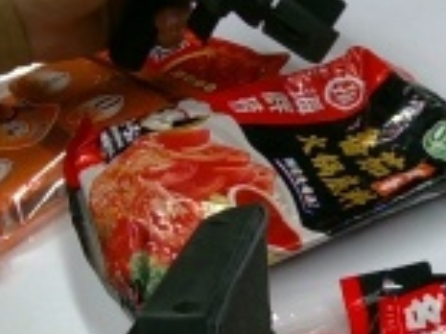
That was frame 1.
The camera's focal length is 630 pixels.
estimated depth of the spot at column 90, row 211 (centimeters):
33
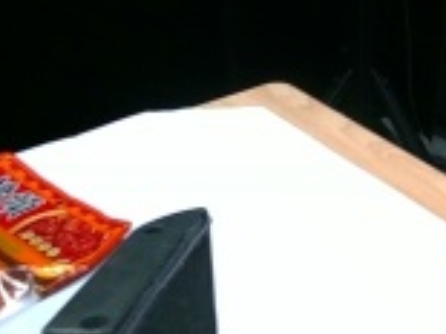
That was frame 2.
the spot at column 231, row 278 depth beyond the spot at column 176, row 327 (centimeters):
38
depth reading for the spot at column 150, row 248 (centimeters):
9
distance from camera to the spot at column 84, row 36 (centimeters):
134
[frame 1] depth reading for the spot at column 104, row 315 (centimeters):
32
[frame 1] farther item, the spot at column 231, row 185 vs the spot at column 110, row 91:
spot at column 110, row 91
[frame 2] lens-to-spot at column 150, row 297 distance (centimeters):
8
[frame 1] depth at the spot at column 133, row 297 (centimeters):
29
